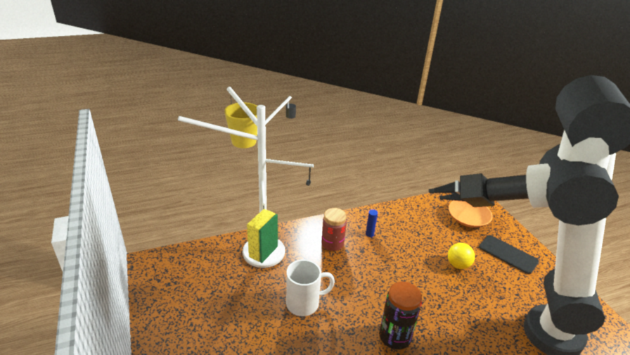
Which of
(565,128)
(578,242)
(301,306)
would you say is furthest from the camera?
(301,306)

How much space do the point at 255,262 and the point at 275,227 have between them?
227mm

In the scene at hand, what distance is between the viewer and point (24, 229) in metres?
2.403

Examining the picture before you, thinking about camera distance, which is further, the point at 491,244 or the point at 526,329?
the point at 491,244

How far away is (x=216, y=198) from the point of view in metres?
2.693

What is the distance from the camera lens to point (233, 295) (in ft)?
3.741

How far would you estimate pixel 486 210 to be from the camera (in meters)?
1.432

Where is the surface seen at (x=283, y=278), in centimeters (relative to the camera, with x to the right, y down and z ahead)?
(-8.3, 26.3, 119.3)

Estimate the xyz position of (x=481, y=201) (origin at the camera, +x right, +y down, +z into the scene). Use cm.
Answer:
(32.1, 4.7, 88.0)

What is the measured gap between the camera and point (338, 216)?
4.063 ft

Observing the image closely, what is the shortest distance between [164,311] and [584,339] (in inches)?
38.42

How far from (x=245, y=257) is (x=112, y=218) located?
1.150 feet

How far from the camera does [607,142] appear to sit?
749mm

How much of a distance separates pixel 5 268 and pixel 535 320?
227.8 cm

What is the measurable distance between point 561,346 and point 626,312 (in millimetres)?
1466

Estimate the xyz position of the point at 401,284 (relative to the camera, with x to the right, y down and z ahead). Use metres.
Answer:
(0.188, 0.232, 0.998)

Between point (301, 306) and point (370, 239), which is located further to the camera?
point (370, 239)

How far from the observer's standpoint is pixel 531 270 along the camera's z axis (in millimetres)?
1251

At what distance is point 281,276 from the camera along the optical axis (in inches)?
47.21

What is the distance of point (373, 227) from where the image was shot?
4.319 ft

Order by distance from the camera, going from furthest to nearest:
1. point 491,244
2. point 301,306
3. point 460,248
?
point 491,244 → point 460,248 → point 301,306

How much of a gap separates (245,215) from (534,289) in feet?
5.516
